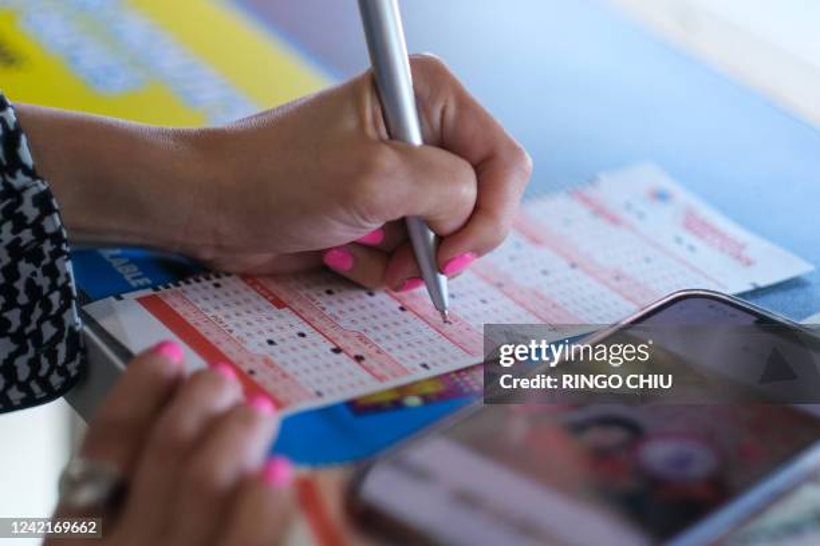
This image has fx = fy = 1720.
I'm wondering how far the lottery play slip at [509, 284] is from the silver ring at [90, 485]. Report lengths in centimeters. Approx. 15.3 cm.
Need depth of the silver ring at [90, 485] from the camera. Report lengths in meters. Approx. 0.413 m.
